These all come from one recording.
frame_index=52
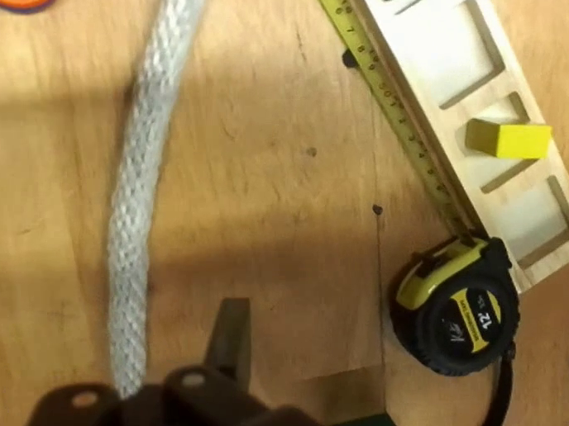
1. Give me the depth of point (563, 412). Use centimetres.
36 centimeters.
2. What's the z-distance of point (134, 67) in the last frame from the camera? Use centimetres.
27 centimeters.
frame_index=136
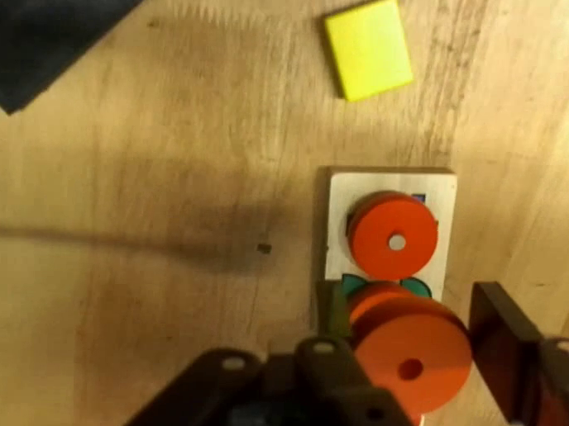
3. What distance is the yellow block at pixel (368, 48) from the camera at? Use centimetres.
23 centimeters.
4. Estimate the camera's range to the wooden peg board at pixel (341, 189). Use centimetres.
25 centimeters.
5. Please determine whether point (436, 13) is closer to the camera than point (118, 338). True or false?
True.
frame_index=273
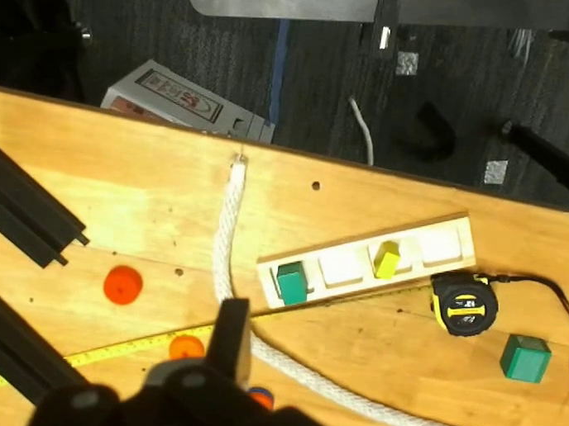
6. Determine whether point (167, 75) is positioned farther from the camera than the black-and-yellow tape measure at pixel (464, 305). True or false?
True.
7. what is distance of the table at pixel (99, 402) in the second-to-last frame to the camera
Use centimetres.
29 centimeters.
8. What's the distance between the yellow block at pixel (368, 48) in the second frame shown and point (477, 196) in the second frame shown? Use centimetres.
8 centimeters.
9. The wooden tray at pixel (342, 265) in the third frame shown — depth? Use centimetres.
61 centimeters.
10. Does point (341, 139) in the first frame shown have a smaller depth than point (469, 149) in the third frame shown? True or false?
True.
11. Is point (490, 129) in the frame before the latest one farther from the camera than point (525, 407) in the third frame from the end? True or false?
False.
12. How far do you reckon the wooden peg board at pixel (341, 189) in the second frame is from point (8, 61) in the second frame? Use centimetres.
13 centimeters.
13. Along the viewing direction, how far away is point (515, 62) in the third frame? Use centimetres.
138 centimeters.
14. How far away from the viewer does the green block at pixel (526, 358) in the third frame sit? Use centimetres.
61 centimeters.
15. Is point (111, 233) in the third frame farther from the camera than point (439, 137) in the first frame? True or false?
True.
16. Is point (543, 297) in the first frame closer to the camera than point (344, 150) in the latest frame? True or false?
True.
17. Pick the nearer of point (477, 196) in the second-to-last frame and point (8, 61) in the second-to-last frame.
Point (8, 61) in the second-to-last frame.
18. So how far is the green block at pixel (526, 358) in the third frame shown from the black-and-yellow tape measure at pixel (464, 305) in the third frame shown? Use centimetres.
10 centimeters.
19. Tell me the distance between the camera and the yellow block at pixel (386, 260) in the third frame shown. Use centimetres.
59 centimeters.
